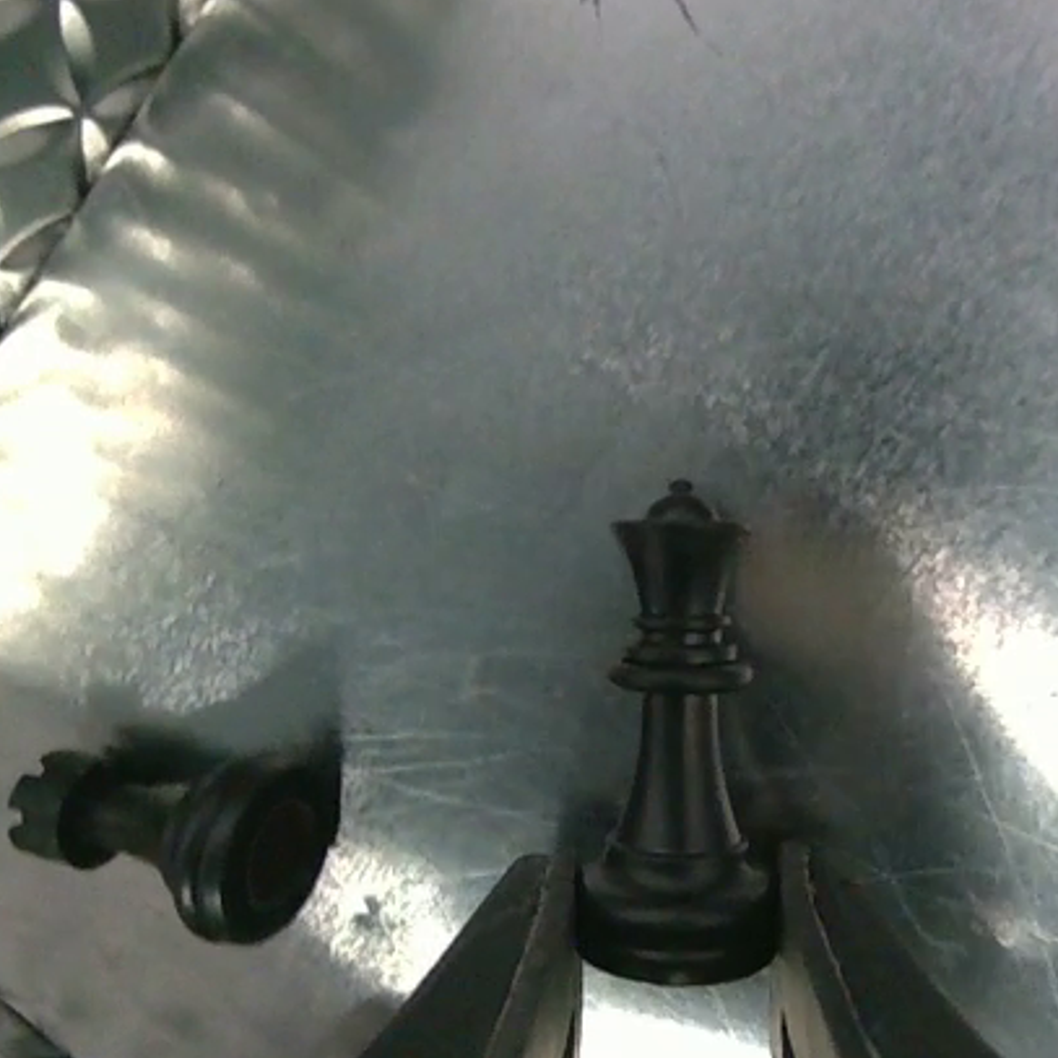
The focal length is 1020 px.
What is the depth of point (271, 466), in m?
0.104
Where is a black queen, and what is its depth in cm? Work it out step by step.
Location: (679, 708)
Edges: (678, 482), (678, 983)
Apparent size = 983 - 482 = 501 px
Actual size ≈ 4.5 cm
Depth = focal length · actual size / apparent size = 1020 · 4.5 / 501 = 9.2 cm
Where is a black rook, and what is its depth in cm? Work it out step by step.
Location: (183, 825)
Edges: (9, 834), (336, 834)
Apparent size = 336 - 9 = 327 px
Actual size ≈ 3.1 cm
Depth = focal length · actual size / apparent size = 1020 · 3.1 / 327 = 9.7 cm
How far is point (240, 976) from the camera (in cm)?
11.0
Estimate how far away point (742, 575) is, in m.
0.099
